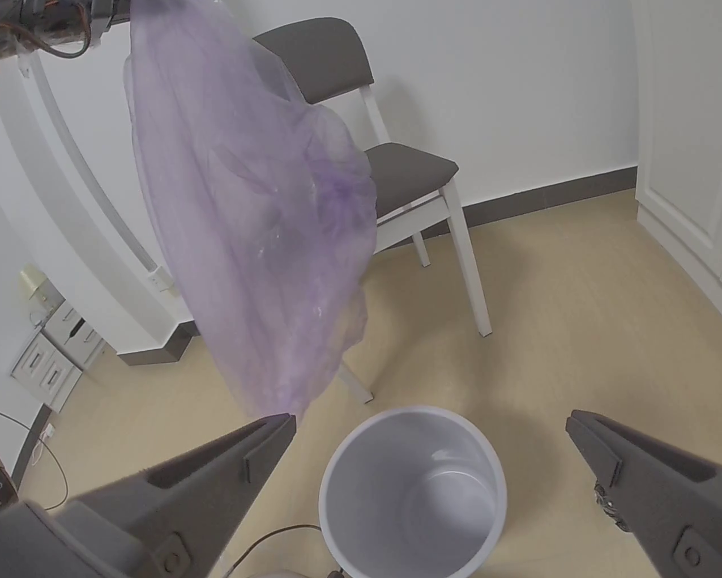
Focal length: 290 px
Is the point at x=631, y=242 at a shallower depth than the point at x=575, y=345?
nope

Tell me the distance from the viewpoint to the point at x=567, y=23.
Somewhere near 509 millimetres.

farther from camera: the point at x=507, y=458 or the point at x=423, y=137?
That would be the point at x=423, y=137.

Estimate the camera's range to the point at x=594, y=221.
About 759 millimetres.

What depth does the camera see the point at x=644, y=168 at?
That's 530 millimetres.

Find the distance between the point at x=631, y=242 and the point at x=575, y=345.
About 431 millimetres, straight-line.

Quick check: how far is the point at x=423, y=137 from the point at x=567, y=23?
Estimated: 583 millimetres.

